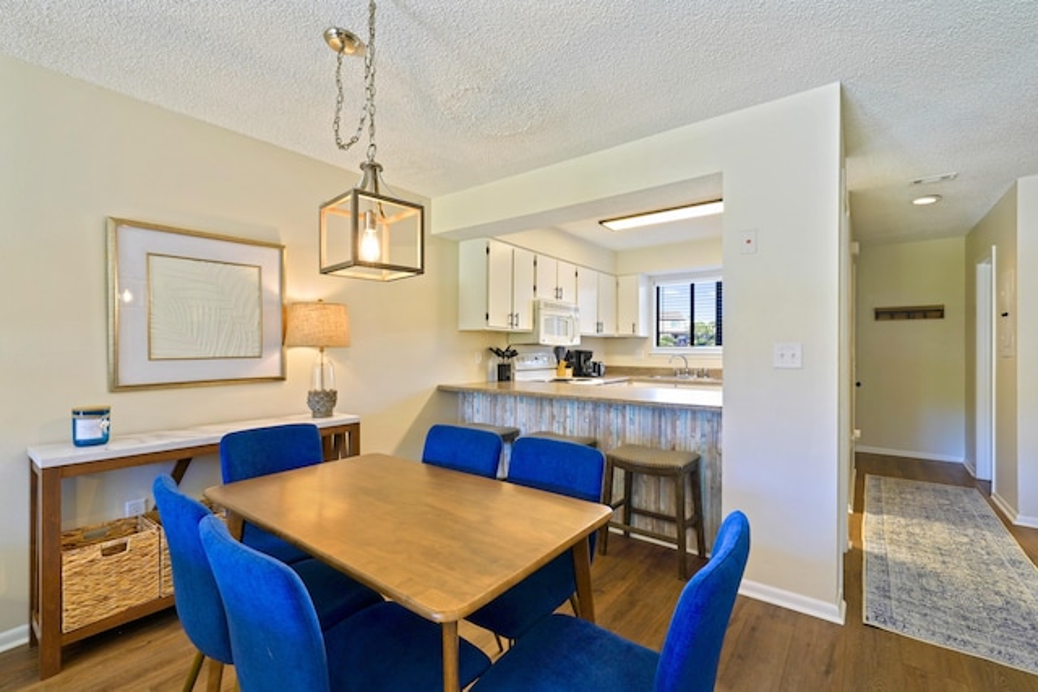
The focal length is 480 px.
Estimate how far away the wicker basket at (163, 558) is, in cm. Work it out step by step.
Endpoints: (150, 509), (169, 596)
True size: about 39.5 cm
Size in the image = sqrt((169 - 150)^2 + (596 - 509)^2) = 89 px
Distance from the camera = focal length * true size / size in the image = 480 * 39.5 / 89 = 213.0 cm
